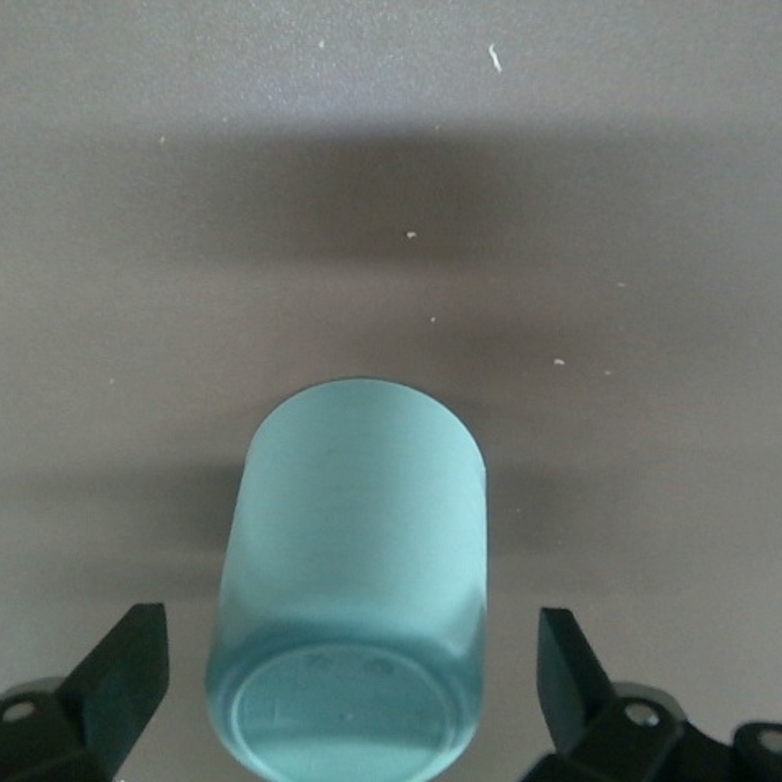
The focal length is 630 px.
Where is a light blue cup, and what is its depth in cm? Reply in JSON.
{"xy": [344, 675], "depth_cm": 11.6}
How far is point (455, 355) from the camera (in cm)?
17.7
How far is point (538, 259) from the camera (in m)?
0.165
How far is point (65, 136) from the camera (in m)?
0.151
